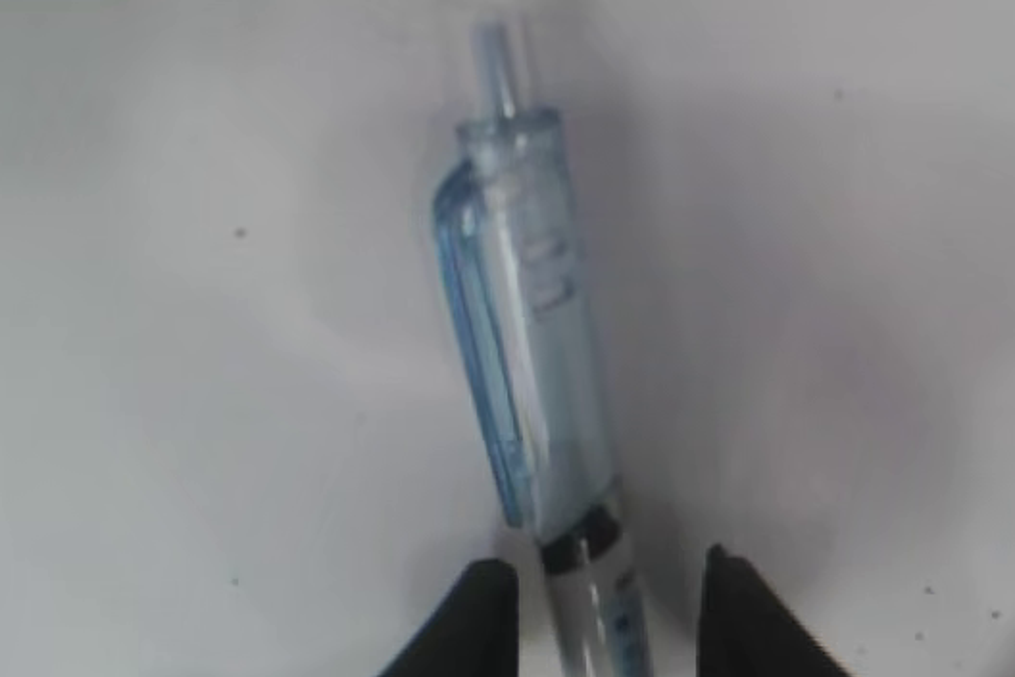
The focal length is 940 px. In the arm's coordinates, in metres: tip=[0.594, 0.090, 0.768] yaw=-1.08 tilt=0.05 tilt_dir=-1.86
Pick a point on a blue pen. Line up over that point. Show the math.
Blue pen: pixel (556, 527)
Where the gripper would land: (611, 625)
Error right in the image ≈ -0.007 m
Error up in the image ≈ 0.016 m
Image right, in the arm's axes = (cos(yaw), sin(yaw)) = (cos(-1.08), sin(-1.08)) = (0.471, -0.882)
Image up, in the arm's axes = (-sin(yaw), cos(yaw)) = (0.882, 0.471)
Move = error right × image right + error up × image up = -0.007 × (0.471, -0.882) + 0.016 × (0.882, 0.471) = (0.011, 0.014) m
Target = tip + move = (0.594, 0.090) + (0.011, 0.014) = (0.605, 0.104) m
Length of the move = √(0.011² + 0.014²) = 0.018 m
Lined up before the move (within 0.02 m)? 0.018 < 0.02, so yes
